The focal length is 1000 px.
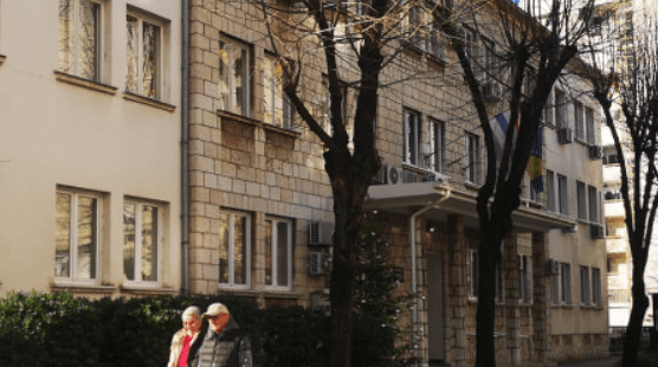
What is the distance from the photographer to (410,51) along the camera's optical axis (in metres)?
24.4

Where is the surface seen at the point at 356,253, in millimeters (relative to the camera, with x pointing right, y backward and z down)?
(420, -15003, 1063)

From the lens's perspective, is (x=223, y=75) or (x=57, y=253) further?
(x=223, y=75)

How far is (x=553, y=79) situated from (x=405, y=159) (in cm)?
524

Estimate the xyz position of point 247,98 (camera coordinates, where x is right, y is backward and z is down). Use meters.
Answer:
(-1.53, -18.96, -1.59)

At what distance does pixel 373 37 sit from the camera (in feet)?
44.8

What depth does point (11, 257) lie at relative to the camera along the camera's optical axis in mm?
13767

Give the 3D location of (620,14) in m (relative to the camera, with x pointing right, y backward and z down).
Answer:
(7.88, -26.91, -4.55)

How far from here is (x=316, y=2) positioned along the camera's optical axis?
44.8ft

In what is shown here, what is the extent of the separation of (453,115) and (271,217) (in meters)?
8.42

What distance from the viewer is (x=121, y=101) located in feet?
52.7

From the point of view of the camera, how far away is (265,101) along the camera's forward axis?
19421 millimetres

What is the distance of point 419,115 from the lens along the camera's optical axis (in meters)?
24.7

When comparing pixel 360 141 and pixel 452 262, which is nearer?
pixel 360 141

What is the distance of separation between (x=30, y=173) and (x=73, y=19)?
110 inches

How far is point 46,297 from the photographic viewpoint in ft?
37.9

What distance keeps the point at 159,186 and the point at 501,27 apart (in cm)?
825

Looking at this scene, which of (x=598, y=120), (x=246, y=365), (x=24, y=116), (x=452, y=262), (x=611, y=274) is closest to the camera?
(x=246, y=365)

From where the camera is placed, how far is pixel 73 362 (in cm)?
1117

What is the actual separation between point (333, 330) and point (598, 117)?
26.4 metres

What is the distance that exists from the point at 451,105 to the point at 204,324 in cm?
1805

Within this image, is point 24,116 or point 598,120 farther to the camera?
point 598,120

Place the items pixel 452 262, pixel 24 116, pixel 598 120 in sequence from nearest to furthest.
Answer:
pixel 24 116
pixel 452 262
pixel 598 120
